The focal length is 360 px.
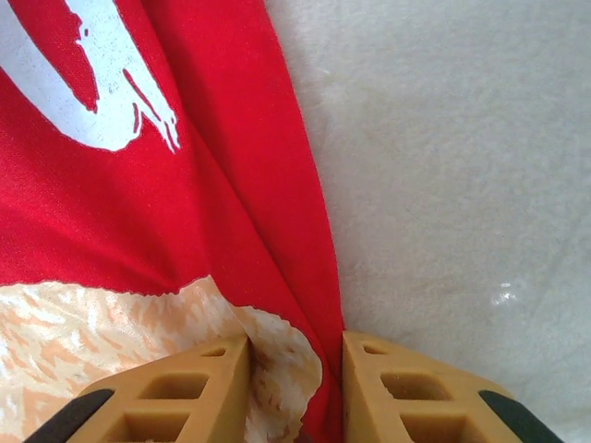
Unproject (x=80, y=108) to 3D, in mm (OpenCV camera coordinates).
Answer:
(-52, -27, 89)

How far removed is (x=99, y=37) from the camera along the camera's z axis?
0.08m

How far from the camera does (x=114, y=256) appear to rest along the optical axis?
9.1 centimetres

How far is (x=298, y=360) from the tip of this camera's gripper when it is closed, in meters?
0.008

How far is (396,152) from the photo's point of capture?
0.08 m

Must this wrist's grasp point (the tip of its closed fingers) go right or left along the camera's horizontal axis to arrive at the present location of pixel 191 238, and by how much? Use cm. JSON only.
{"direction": "left", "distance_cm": 2.5}

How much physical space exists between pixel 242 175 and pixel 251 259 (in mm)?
19

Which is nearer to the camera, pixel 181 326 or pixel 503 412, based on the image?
pixel 503 412

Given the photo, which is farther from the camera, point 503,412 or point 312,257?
point 312,257

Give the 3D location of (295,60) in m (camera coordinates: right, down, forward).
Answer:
(0.000, -0.036, 0.081)

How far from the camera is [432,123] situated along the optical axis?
7.9 centimetres

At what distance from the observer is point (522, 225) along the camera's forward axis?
0.08 meters

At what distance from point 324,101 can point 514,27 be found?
40 mm

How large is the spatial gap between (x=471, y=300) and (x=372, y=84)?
0.06 meters

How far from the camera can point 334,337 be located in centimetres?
8.8

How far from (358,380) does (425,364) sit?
0.050 ft

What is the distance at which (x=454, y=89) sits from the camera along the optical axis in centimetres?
7.7

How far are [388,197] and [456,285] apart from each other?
0.03 m

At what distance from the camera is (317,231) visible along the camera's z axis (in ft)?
0.28

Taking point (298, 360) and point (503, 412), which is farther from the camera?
point (298, 360)

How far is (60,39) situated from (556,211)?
0.12m

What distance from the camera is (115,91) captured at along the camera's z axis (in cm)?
8.5

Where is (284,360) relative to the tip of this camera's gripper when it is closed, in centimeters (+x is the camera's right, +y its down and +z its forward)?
(-0.3, 0.0, -0.7)

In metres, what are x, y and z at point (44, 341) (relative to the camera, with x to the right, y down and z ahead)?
(-0.067, 0.033, 0.097)
